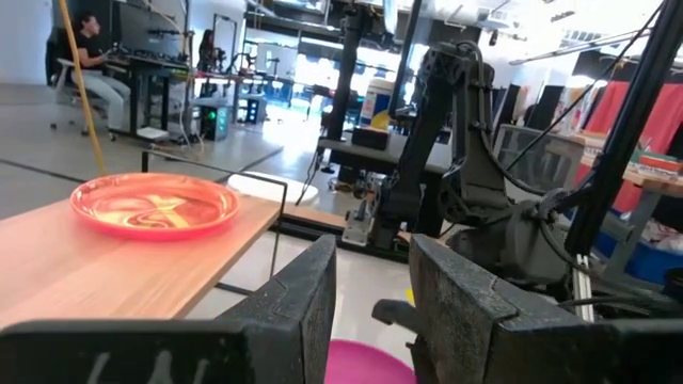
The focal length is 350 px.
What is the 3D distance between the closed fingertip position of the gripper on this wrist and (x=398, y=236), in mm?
636

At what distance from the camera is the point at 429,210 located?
976 millimetres

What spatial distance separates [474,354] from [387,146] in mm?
1014

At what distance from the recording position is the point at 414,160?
62.8 centimetres

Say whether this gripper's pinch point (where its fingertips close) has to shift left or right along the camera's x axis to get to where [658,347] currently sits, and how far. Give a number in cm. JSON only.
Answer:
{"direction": "right", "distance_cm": 2.1}

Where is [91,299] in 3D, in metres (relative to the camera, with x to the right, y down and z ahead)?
(-0.174, 0.072, 0.235)

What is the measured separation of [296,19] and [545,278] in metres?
4.848

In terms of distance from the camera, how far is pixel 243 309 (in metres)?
0.062

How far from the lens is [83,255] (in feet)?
0.916

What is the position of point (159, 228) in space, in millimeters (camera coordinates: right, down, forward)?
(-171, 31, 317)

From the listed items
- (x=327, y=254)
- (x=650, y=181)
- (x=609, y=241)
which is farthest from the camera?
(x=609, y=241)

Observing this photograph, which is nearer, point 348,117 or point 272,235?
point 272,235

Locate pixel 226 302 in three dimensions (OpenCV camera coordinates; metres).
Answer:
(-0.164, 0.149, 0.479)

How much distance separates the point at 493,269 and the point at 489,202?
10.2cm

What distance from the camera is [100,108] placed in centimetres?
358.5

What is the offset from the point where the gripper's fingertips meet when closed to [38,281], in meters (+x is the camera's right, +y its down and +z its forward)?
(-0.225, 0.041, 0.131)

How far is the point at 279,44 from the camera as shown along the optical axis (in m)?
4.524

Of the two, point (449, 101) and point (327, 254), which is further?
point (449, 101)

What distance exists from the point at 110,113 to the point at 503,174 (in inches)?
164.09

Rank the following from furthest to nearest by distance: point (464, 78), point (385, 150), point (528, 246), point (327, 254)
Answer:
1. point (385, 150)
2. point (464, 78)
3. point (528, 246)
4. point (327, 254)

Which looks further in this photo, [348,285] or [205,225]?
[348,285]

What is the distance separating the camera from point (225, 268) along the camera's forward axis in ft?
1.020

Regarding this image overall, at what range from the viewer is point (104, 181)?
0.378 metres

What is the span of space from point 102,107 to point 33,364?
4.433 meters

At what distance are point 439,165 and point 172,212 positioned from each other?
0.733 m

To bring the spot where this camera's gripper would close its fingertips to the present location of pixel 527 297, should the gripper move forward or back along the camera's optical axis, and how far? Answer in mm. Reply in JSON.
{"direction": "back", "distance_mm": 44}

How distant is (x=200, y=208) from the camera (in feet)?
1.289
